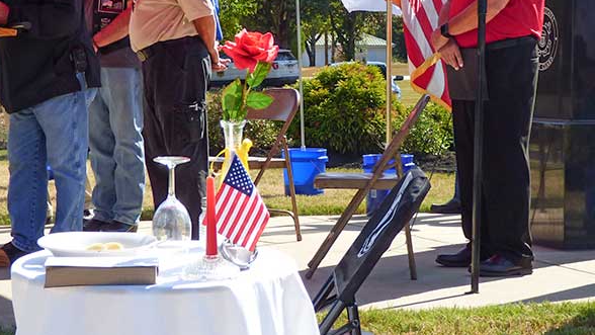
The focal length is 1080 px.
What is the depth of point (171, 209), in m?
3.326
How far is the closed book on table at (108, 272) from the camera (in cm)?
287.5
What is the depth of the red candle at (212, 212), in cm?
304.1
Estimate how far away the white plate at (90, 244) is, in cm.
322.3
